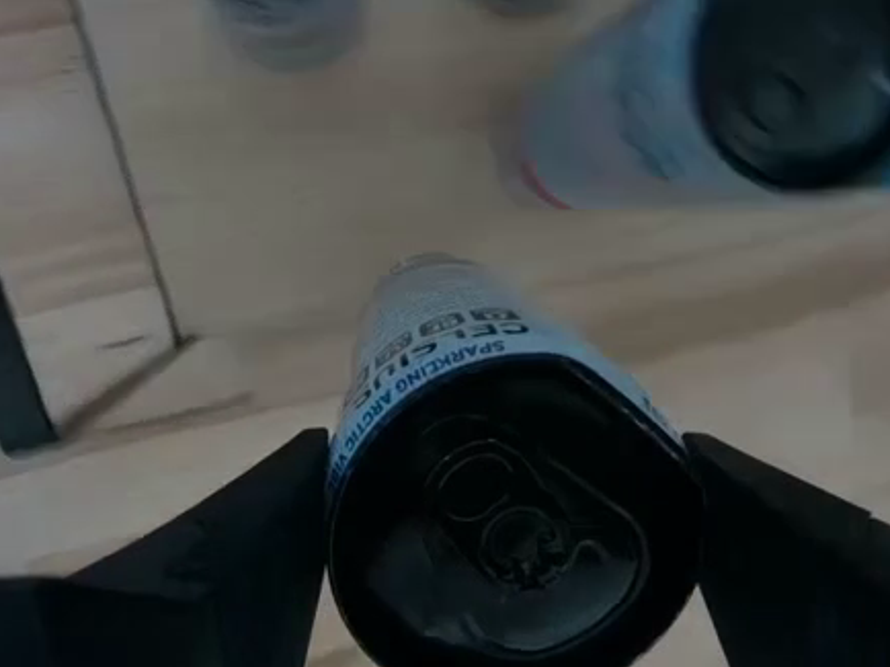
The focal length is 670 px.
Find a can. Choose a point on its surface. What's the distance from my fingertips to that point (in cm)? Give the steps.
Where the fingertips would meet: pixel (521, 472), depth ≈ 11.0 cm
Can: pixel (517, 493), depth ≈ 9.8 cm
Ahead = object depth − fingertip depth = 9.8 − 11.0 = -1.2 cm
Right of the fingertips ≈ -0.2 cm
Down from the fingertips ≈ 0.1 cm
Distance = √(ahead² + right² + down²) = √((-1.2)² + (-0.2)² + 0.1²) = 1.2 cm
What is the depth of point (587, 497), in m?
0.098
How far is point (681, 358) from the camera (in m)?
0.357
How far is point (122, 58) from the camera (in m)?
0.244
